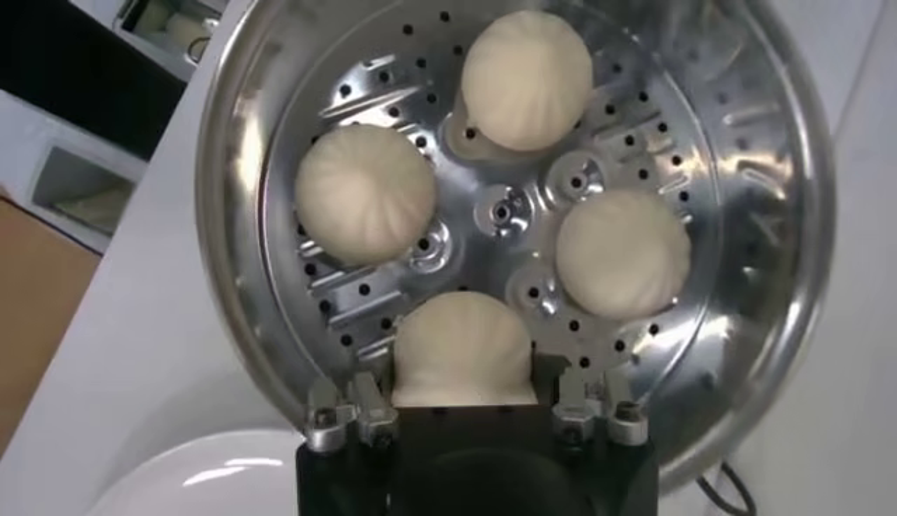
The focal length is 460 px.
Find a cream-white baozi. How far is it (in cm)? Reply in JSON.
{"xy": [366, 181], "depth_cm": 22.1}
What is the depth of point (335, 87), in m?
0.27
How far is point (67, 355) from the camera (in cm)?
39.0
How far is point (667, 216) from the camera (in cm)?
24.6
